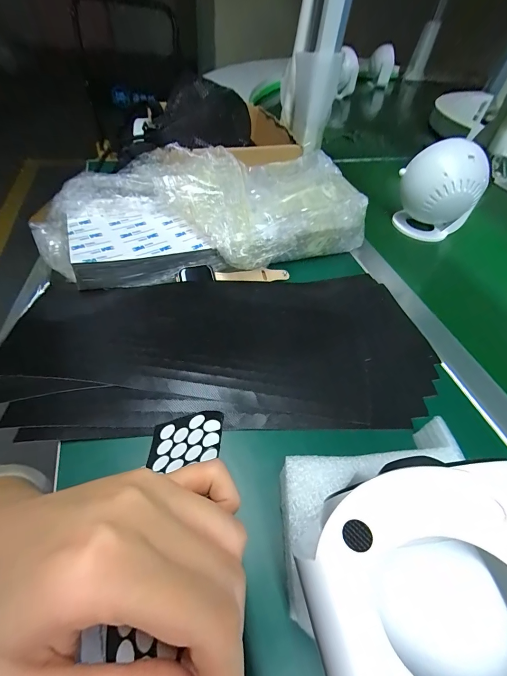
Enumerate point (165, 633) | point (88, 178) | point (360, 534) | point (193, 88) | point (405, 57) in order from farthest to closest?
point (405, 57) > point (193, 88) > point (88, 178) > point (360, 534) > point (165, 633)

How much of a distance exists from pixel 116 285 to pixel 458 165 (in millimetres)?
454

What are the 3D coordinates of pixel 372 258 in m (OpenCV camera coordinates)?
(0.168, -0.112, 0.437)

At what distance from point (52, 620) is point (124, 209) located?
1.257ft

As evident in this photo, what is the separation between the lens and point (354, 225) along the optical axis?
15.33 inches

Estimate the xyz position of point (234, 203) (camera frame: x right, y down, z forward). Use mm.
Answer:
(-22, -155, 358)

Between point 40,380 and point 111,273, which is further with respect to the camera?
point 111,273

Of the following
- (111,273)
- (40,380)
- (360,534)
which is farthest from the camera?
(111,273)

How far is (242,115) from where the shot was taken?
0.465 metres

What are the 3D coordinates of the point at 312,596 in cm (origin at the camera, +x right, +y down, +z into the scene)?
(2.1, 9.4, 11.3)

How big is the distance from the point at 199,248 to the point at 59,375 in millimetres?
187

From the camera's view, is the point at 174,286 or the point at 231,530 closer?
the point at 231,530

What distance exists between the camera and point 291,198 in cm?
39.8

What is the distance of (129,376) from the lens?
260mm

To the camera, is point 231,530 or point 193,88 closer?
point 231,530

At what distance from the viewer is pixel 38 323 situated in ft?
0.972

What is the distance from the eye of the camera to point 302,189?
40.4cm

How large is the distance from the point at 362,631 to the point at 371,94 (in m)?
1.724

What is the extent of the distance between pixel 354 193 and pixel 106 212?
0.303 m

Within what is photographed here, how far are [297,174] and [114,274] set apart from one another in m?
0.277

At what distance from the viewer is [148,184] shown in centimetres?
37.1

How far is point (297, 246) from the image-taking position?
381 millimetres

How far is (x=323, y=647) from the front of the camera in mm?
108
